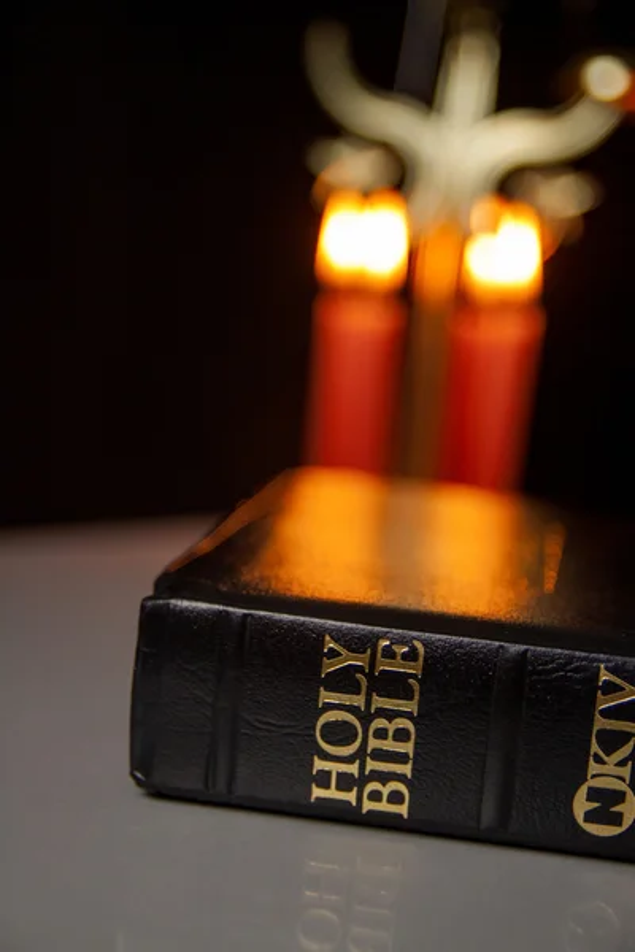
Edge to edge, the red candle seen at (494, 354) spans 0.025 m.
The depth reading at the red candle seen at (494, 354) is 0.596 m.
